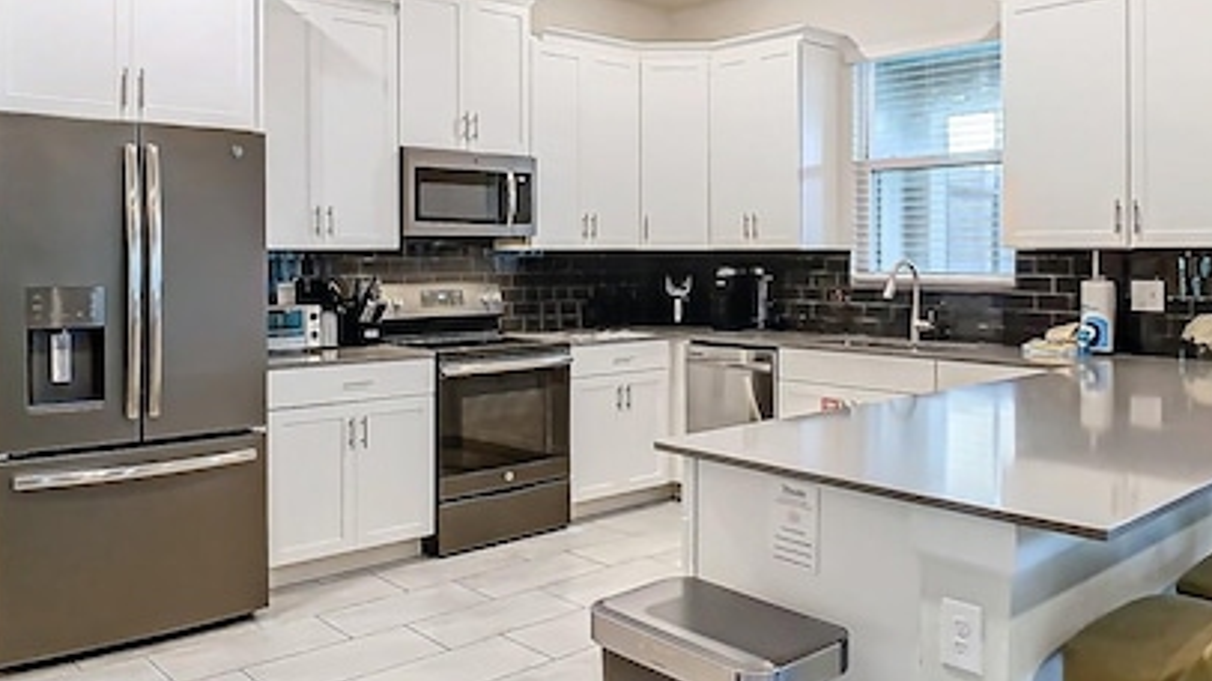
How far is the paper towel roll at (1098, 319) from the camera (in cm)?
433.4
